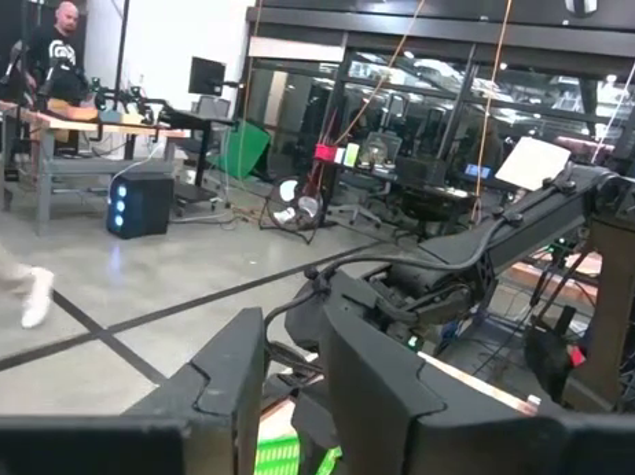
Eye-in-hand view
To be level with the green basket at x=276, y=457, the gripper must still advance 0.296 m.
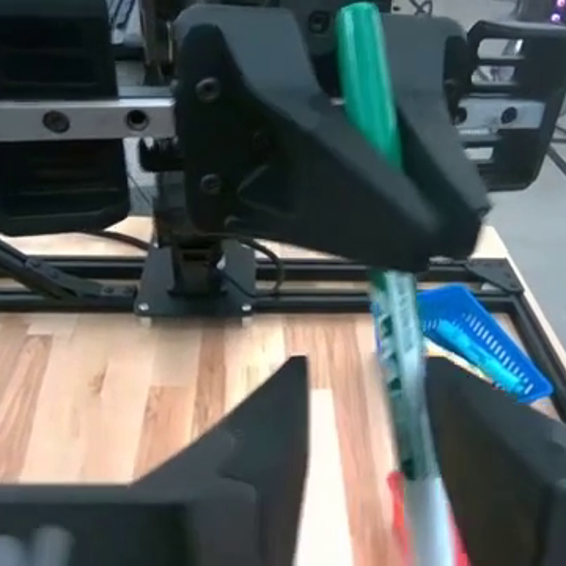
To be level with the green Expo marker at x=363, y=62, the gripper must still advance 0.031 m.
